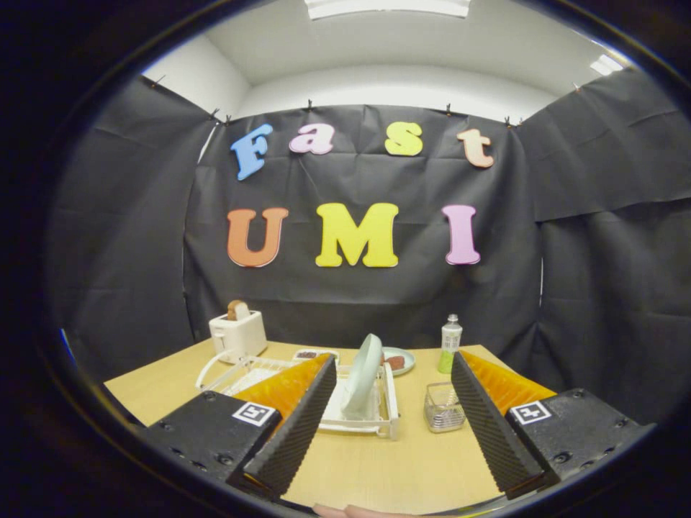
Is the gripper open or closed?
open

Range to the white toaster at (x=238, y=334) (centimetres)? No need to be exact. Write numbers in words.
sixty-four centimetres

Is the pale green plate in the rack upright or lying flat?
upright

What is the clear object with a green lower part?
a bottle

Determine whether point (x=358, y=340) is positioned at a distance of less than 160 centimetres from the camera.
yes

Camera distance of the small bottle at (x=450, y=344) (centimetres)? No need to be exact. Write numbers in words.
fifty-six centimetres

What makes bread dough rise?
yeast

